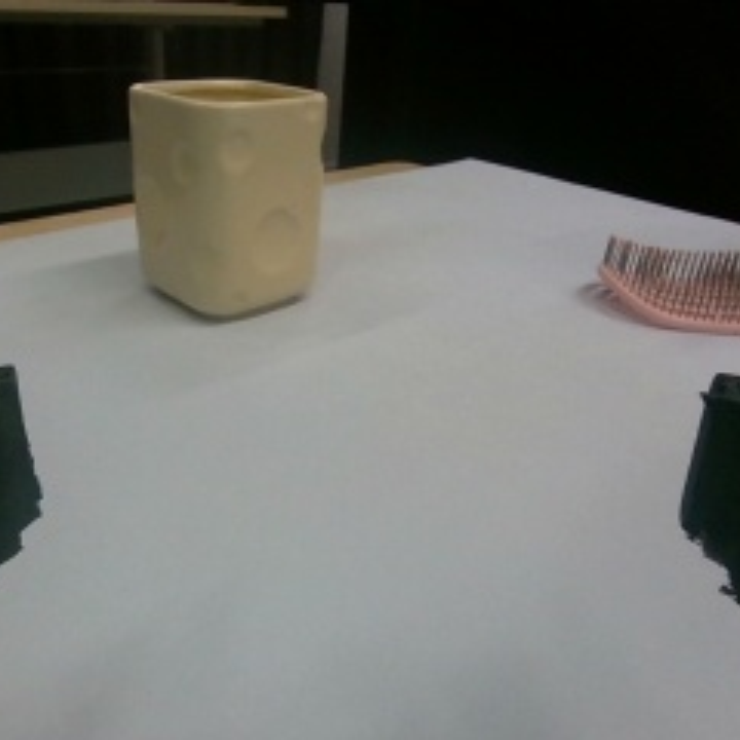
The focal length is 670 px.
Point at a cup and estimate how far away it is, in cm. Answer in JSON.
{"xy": [226, 134], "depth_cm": 30.5}
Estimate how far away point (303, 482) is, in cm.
24.6
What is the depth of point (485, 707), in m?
0.171
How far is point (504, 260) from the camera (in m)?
0.467
